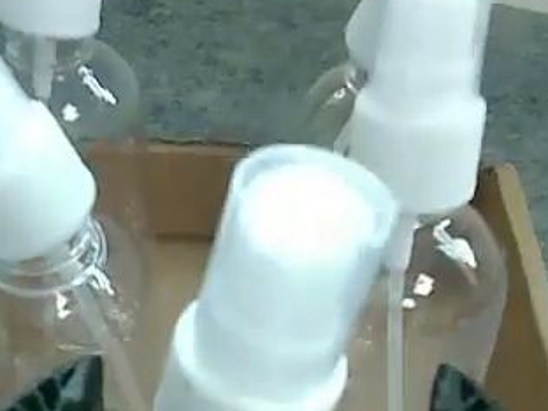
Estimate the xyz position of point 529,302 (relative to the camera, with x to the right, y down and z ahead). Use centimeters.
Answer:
(6.7, 2.6, 21.7)

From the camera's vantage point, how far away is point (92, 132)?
0.643 feet

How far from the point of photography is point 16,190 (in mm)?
127

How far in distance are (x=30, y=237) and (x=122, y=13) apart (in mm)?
254

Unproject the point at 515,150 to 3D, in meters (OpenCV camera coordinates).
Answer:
(0.092, -0.021, 0.318)

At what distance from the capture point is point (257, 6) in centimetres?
37.8

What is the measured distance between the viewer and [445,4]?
0.510 ft

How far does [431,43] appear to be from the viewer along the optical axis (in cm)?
16.0

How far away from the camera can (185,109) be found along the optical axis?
32.3cm

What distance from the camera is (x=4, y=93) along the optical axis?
0.403ft

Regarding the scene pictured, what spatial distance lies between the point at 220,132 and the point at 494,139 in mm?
107

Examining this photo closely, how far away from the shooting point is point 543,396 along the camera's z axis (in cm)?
20.2

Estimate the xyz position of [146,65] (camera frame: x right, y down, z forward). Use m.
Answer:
(-0.055, -0.061, 0.342)

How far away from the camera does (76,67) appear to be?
0.607 feet
